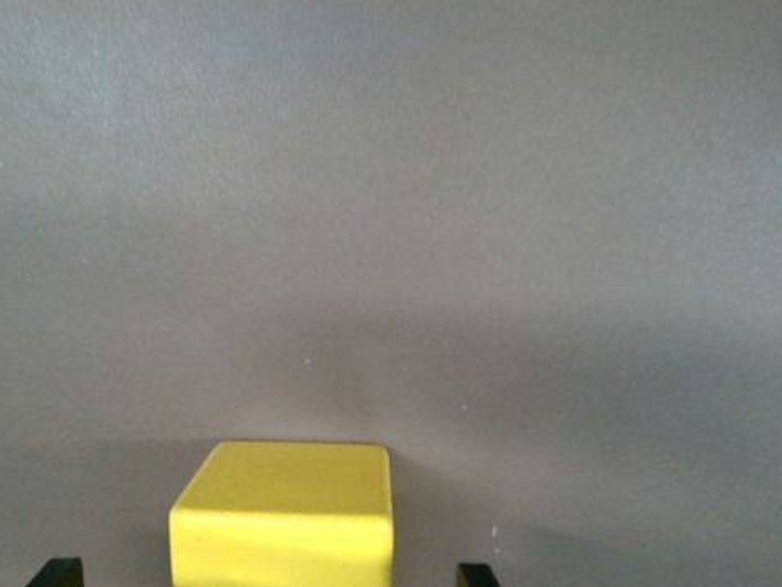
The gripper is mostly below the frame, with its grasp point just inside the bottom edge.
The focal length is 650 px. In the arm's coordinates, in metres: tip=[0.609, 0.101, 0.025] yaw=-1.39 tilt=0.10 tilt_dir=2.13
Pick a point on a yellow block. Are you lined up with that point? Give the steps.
Yellow block: at (278, 525)
Where the gripper would land: (276, 580)
Error right in the picture ~ 0.004 m
Error up in the picture ~ 0.025 m
Picture right, in the arm's axes = (cos(yaw), sin(yaw)) = (cos(-1.39), sin(-1.39)) = (0.180, -0.984)
Picture up, in the arm's axes = (-sin(yaw), cos(yaw)) = (0.984, 0.180)
Move = error right * picture right + error up * picture up = 0.004 * (0.180, -0.984) + 0.025 * (0.984, 0.180) = (0.025, 0.001) m
Target = tip + move = (0.609, 0.101) + (0.025, 0.001) = (0.634, 0.102) m
Distance to move = sqrt(0.025**2 + 0.001**2) = 0.025 m
Lined up (within 0.02 m)? 0.025 >= 0.02, so no
